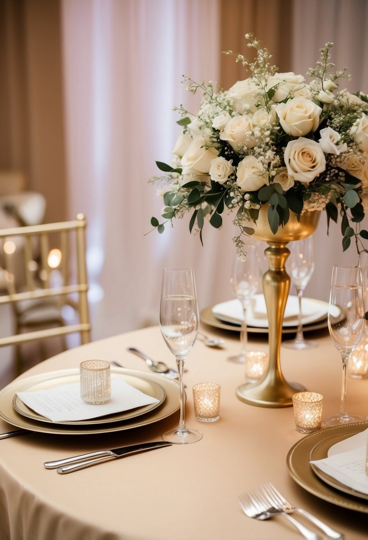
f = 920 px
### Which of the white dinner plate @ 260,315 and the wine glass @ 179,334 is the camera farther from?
white dinner plate

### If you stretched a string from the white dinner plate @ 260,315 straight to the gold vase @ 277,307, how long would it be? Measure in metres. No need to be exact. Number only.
0.3

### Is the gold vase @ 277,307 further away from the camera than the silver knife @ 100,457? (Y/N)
Y.

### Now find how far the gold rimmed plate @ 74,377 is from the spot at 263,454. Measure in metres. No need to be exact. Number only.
0.4

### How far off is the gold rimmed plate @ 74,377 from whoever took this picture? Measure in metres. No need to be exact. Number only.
1.4

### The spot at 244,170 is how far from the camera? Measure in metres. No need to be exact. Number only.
1.3

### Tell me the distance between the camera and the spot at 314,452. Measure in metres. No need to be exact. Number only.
1.2

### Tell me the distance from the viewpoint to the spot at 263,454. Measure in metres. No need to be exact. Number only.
1.2

